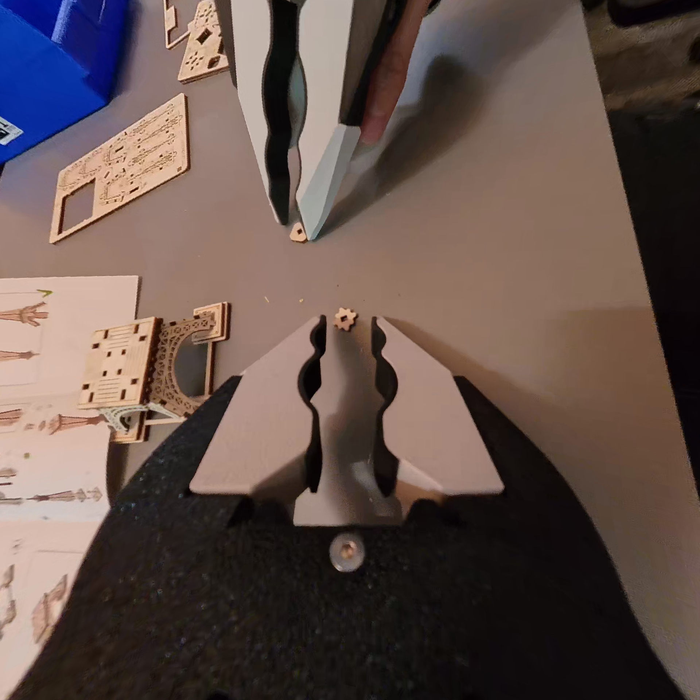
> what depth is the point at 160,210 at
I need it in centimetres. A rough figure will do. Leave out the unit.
24
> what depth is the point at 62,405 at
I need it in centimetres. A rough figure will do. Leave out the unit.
19
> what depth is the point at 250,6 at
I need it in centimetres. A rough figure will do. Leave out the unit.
12
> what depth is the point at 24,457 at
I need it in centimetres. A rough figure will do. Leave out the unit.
18
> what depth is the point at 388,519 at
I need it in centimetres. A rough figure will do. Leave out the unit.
13
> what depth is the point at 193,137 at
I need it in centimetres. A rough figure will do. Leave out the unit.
25
